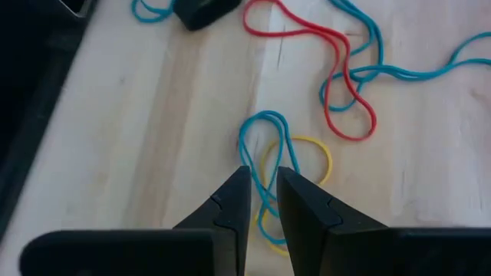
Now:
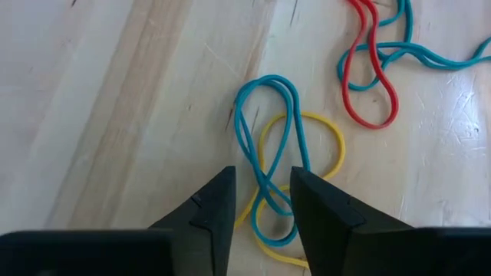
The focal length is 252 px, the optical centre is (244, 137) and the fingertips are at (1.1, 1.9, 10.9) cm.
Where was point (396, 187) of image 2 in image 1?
[382, 189]
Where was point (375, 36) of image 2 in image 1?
[348, 65]
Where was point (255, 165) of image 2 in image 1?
[257, 182]
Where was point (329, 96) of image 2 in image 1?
[314, 120]
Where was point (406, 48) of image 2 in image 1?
[379, 69]
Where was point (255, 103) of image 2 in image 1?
[255, 134]
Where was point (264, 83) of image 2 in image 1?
[260, 117]
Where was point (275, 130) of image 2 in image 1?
[272, 154]
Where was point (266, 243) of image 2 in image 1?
[272, 242]
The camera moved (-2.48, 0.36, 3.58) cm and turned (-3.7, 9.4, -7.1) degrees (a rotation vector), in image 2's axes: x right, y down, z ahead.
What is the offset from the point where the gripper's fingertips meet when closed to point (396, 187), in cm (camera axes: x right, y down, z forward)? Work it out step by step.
In image 1: (382, 189)
Lens distortion: small
Without the rotation = (382, 189) rotated by (3.7, -9.4, 7.1) degrees = (325, 182)
Shift in x = 325 - 396 = -71 px
Pixels from centre = 325 - 244 = 81 px
Depth = (focal length * move right - pixels from centre * move ahead) / shift = (252 * (-2.48) - 81 * 3.58) / (-71) = (-624.96 - 289.98) / (-71) = -914.94 / (-71) = 12.9 cm
Right of the camera = (x - centre x) * depth / focal length = (396 - 244) * 12.9 / 252 = 7.8 cm
Down from the camera = (y - centre y) * depth / focal length = (187 - 137) * 12.9 / 252 = 2.6 cm
Offset = (right, down, depth) - fingertips = (7.8, 2.6, 12.9) - (1.1, 1.9, 10.9) = (6.7, 0.7, 2.0) cm
Between the fingers? no
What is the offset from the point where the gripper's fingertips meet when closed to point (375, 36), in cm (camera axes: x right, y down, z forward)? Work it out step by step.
In image 1: (348, 65)
Lens distortion: small
Without the rotation = (348, 65) rotated by (3.7, -9.4, 7.1) degrees = (312, 62)
Shift in x = 312 - 375 = -63 px
Pixels from centre = 312 - 244 = 68 px
Depth = (focal length * move right - pixels from centre * move ahead) / shift = (252 * (-2.48) - 68 * 3.58) / (-63) = (-624.96 - 243.44) / (-63) = -868.4 / (-63) = 13.8 cm
Right of the camera = (x - centre x) * depth / focal length = (375 - 244) * 13.8 / 252 = 7.2 cm
Down from the camera = (y - centre y) * depth / focal length = (36 - 137) * 13.8 / 252 = -5.5 cm
Offset = (right, down, depth) - fingertips = (7.2, -5.5, 13.8) - (1.1, 1.9, 10.9) = (6.1, -7.4, 2.9) cm
Between the fingers? no
